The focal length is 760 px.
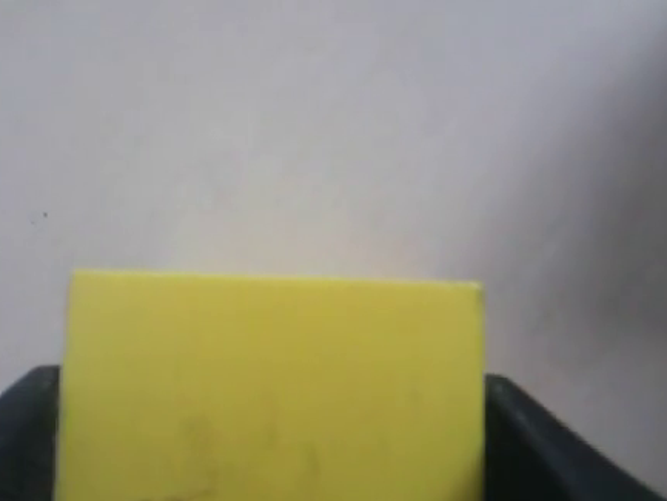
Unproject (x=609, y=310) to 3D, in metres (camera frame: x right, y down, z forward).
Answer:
(0.057, 0.012, 0.165)

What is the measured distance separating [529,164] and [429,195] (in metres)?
0.022

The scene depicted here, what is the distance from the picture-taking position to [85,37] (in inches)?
6.66

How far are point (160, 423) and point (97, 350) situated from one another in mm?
12

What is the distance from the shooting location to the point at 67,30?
16.9cm

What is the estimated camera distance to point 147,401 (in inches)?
3.73

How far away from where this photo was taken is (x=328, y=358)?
99 millimetres

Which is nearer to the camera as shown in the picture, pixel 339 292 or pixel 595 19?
pixel 339 292

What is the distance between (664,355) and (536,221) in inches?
1.46

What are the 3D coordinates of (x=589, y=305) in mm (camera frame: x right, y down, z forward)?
(53, 11, 165)

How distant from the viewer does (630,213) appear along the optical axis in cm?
16.7

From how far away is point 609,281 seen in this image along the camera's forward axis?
0.543 ft

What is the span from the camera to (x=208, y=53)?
0.169 meters

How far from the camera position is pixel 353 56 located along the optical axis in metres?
0.169

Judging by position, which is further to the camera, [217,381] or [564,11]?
[564,11]

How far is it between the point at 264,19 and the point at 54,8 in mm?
49

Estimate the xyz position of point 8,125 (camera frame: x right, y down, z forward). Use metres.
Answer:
(-0.074, -0.029, 0.168)

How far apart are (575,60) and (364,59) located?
45 millimetres

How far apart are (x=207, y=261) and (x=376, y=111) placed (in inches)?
1.97

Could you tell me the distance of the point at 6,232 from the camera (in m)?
0.166

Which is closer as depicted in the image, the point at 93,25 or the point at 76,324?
the point at 76,324
